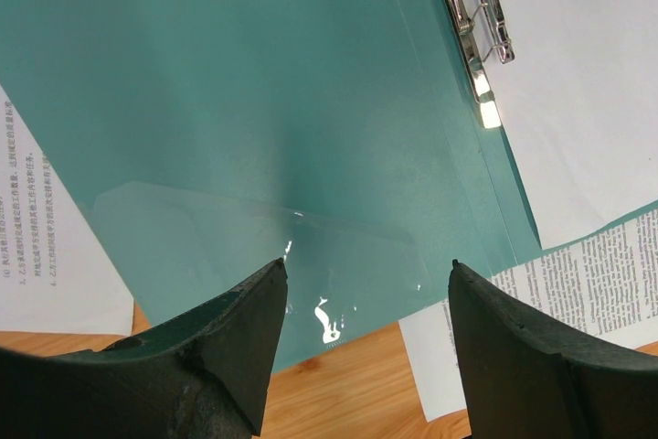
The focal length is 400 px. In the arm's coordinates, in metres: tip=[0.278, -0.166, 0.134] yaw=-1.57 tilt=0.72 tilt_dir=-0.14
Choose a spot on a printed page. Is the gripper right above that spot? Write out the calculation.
Printed page: at (49, 285)
Spot straight below the gripper: (345, 217)
Gap right in the picture ≈ -0.192 m
Gap up in the picture ≈ -0.044 m
Picture right, in the arm's axes = (cos(yaw), sin(yaw)) = (cos(-1.57), sin(-1.57)) = (0.001, -1.000)
Picture up, in the arm's axes = (-sin(yaw), cos(yaw)) = (1.000, 0.001)
Move = gap right * picture right + gap up * picture up = -0.192 * (0.001, -1.000) + (-0.044) * (1.000, 0.001) = (-0.044, 0.192) m
Target = tip + move = (0.278, -0.166) + (-0.044, 0.192) = (0.234, 0.026) m
Length of the move = sqrt((-0.044)^2 + 0.192^2) = 0.197 m
Lined up (within 0.02 m)? 0.197 >= 0.02, so no
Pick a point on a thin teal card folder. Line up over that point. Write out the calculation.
Thin teal card folder: at (257, 130)
Spot straight below the gripper: (345, 217)
Gap right in the picture ≈ -0.056 m
Gap up in the picture ≈ 0.056 m
Picture right, in the arm's axes = (cos(yaw), sin(yaw)) = (cos(-1.57), sin(-1.57)) = (0.001, -1.000)
Picture up, in the arm's axes = (-sin(yaw), cos(yaw)) = (1.000, 0.001)
Move = gap right * picture right + gap up * picture up = -0.056 * (0.001, -1.000) + 0.056 * (1.000, 0.001) = (0.056, 0.056) m
Target = tip + move = (0.278, -0.166) + (0.056, 0.056) = (0.334, -0.110) m
Length of the move = sqrt(0.056^2 + 0.056^2) = 0.079 m
Lined up before the move (within 0.02 m)? 0.079 >= 0.02, so no
